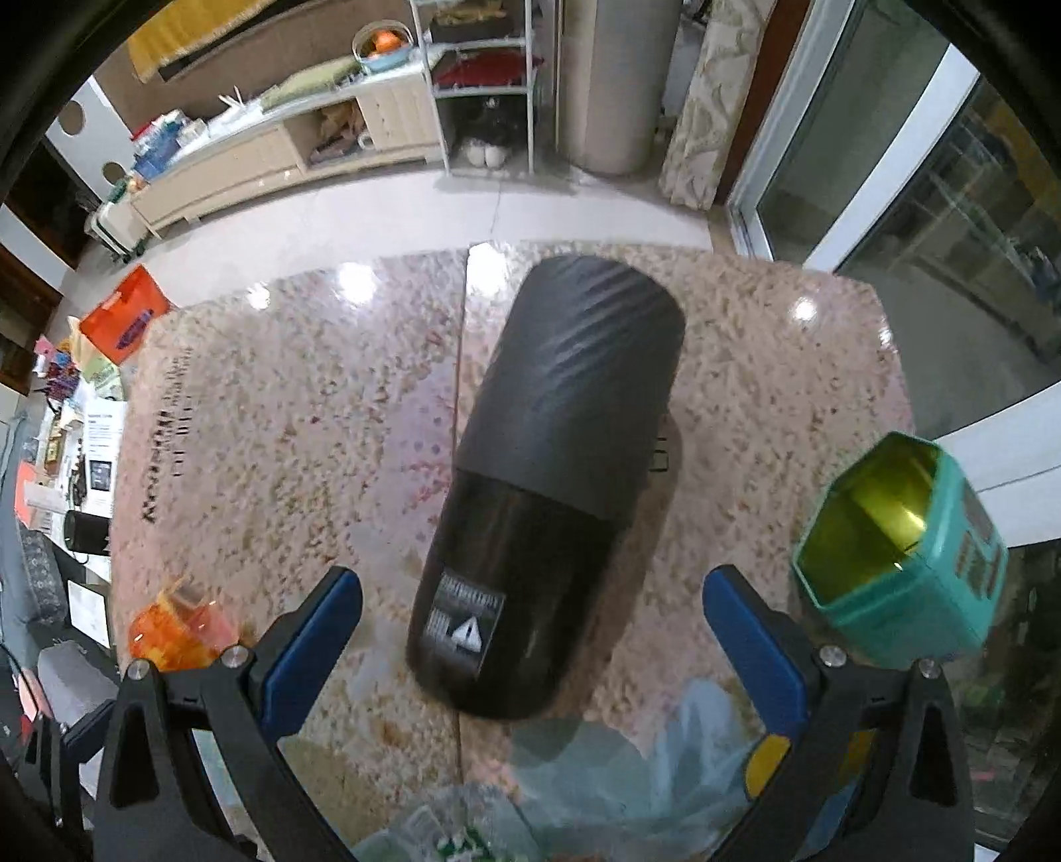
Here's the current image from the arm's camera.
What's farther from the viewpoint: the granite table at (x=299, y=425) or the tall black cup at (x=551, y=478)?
the granite table

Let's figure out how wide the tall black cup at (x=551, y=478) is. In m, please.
approximately 0.060 m

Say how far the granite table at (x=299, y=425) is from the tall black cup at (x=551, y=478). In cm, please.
approximately 16.0 cm

